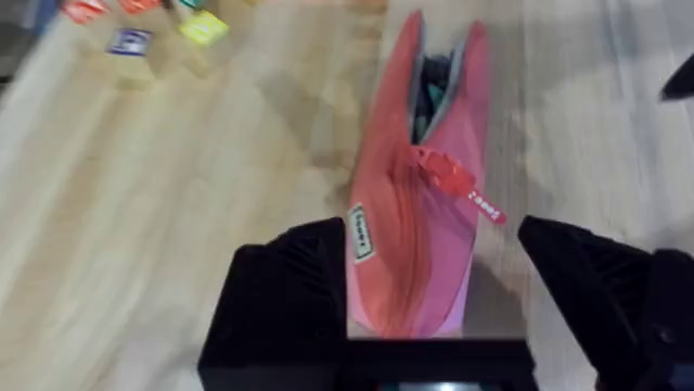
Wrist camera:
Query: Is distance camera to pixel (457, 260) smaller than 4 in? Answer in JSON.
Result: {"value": false}
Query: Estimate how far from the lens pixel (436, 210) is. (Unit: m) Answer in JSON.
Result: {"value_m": 0.218}
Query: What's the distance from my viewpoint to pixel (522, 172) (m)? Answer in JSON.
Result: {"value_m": 0.327}
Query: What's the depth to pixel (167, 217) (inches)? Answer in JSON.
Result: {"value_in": 11.9}
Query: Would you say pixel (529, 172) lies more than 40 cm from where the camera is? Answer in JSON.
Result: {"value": false}
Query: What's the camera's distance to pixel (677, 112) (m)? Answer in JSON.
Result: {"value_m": 0.358}
